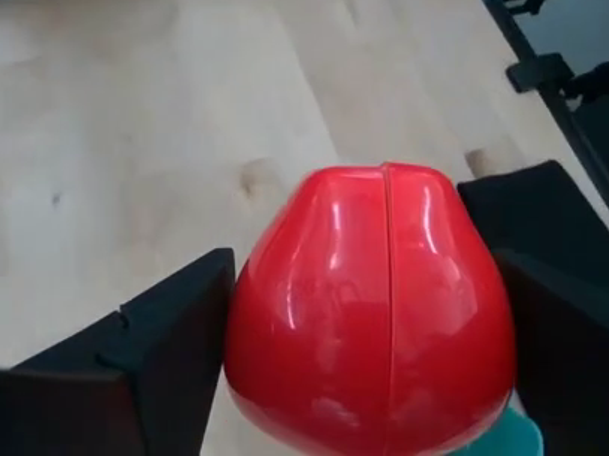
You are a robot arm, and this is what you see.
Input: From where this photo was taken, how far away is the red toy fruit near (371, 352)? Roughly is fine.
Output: About 8 cm.
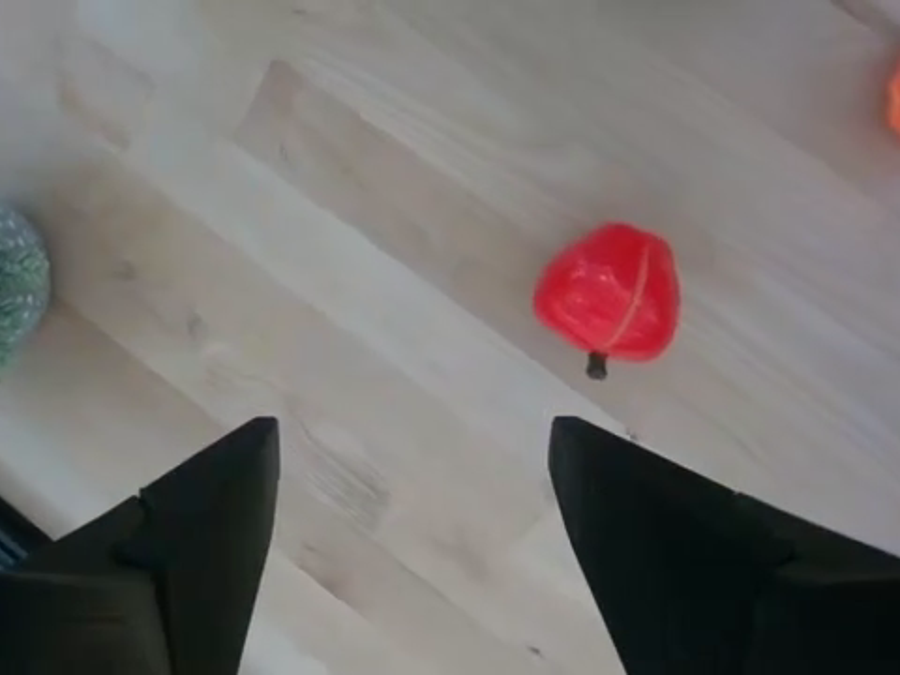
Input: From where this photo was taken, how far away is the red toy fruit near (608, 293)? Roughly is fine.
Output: About 24 cm.
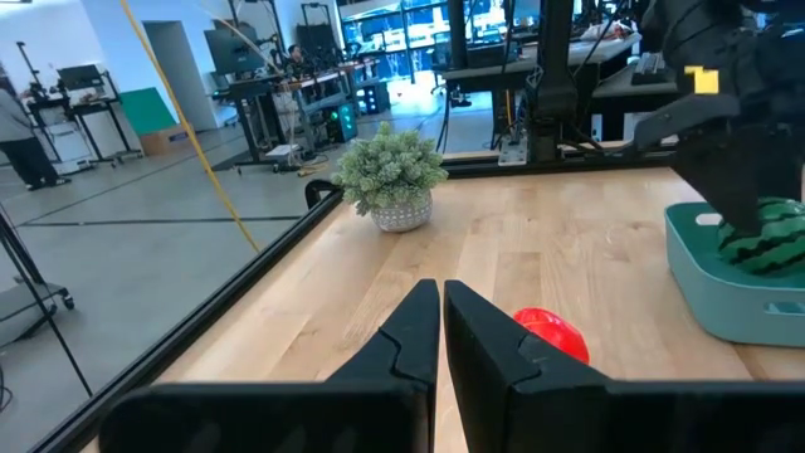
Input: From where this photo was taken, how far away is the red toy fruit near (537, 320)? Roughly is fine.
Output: About 31 cm.
